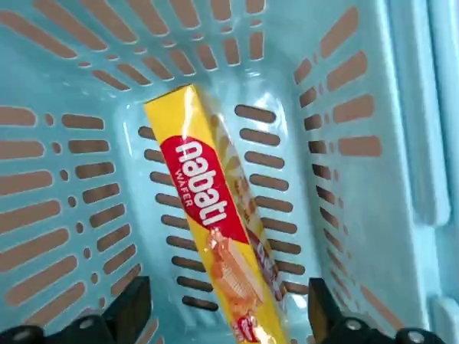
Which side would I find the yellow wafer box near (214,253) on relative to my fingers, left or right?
left

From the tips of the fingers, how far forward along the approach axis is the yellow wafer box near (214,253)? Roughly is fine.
around 0.04 metres

